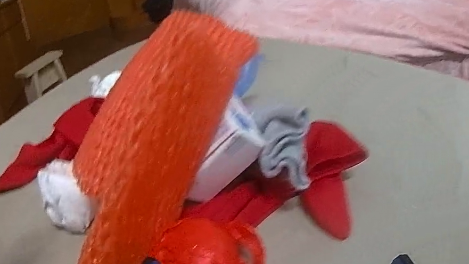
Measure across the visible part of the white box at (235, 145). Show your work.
Real size ≈ 5.5 cm
Endpoints: (213, 196), (250, 114)
Size in pixels = √((250 - 213)² + (196 - 114)²) = 90 px
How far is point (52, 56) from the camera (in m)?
1.48
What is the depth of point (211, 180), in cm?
18.9
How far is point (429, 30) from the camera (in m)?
0.72
